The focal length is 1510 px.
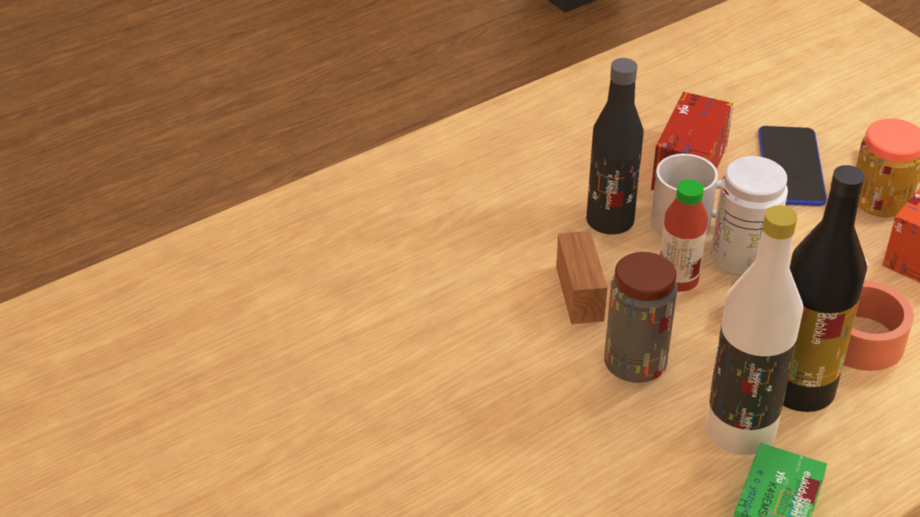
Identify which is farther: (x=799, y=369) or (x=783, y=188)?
(x=783, y=188)

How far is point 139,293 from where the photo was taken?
1.771 metres

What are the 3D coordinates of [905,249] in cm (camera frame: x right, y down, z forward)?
(52.5, -1.1, 177.2)

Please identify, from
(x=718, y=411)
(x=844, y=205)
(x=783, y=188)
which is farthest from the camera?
(x=783, y=188)

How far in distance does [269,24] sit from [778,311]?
2.185 m

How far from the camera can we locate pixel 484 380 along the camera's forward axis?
1669mm

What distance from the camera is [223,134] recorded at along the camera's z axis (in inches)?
123.08

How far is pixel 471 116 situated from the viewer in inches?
79.84

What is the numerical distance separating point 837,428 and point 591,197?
0.415 meters

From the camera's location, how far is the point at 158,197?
297.5 cm

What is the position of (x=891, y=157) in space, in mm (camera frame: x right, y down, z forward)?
(519, -121, 1811)

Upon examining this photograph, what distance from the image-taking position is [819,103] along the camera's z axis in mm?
2052

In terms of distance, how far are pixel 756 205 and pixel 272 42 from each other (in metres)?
1.872

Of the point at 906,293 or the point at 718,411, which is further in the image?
the point at 906,293

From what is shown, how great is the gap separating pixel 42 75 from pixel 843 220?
2.245 m

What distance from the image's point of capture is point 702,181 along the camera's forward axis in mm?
1851

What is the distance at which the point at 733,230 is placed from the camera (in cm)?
175.1
